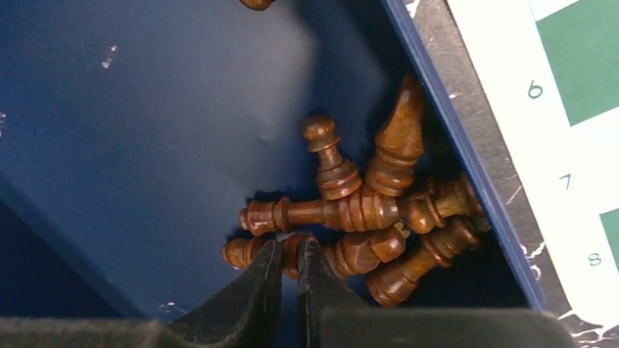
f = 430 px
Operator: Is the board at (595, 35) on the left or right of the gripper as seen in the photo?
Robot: Pretty sure it's right.
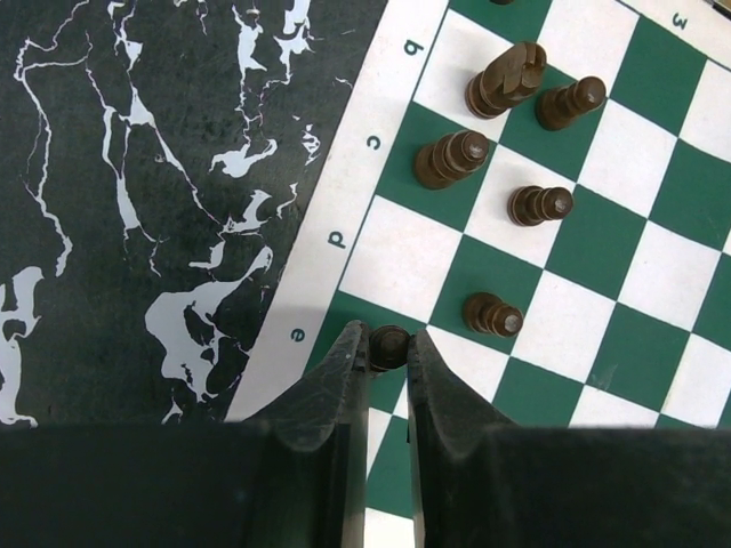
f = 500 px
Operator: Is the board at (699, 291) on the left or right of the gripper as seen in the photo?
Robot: Pretty sure it's right.
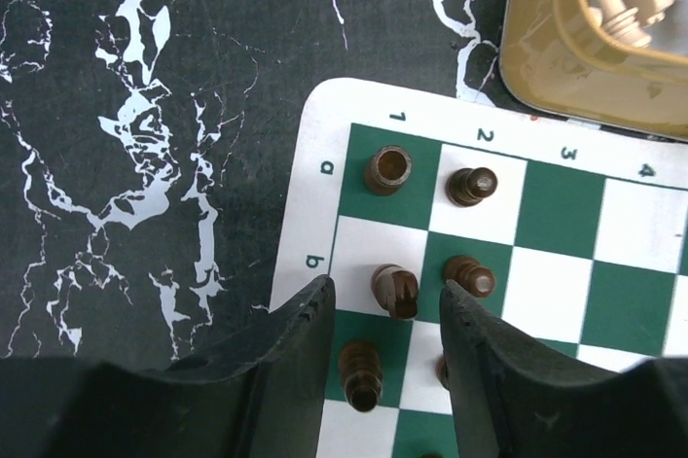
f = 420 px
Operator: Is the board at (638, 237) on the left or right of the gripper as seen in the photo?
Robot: Pretty sure it's right.
